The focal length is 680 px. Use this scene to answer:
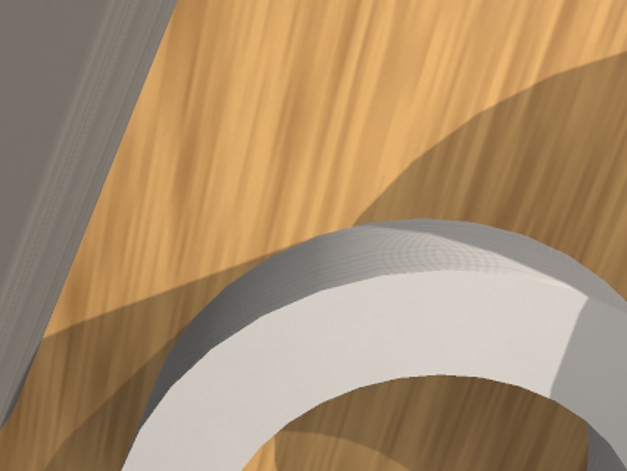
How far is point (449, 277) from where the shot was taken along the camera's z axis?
0.338 ft

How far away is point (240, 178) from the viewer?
0.12 m

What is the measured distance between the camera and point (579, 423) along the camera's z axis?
141 mm

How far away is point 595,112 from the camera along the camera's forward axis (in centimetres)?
11.9

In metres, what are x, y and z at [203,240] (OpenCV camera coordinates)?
(-0.020, 0.001, 0.126)

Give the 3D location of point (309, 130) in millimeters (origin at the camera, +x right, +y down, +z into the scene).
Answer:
(-1, -19, 119)

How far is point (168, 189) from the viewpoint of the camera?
12.3 centimetres

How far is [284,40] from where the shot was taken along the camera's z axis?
11.4 centimetres

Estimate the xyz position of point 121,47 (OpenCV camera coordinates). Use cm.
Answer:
(-2.5, -2.4, 8.6)

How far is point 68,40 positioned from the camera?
0.07 meters

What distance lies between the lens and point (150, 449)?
0.371ft

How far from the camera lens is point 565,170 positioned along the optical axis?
122mm
